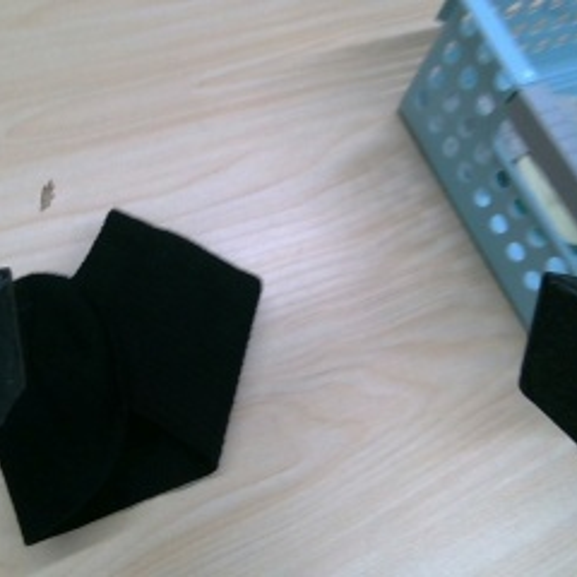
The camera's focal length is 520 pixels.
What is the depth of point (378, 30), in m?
0.310
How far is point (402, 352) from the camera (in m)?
0.238
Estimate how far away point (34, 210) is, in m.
0.238
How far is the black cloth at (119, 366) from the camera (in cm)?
20.4
